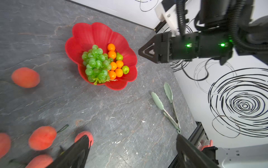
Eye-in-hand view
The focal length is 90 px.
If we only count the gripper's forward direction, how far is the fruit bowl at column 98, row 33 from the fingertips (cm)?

34.8 centimetres.

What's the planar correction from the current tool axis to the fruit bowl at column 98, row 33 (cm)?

Left 12.9 centimetres; up 9.1 centimetres.

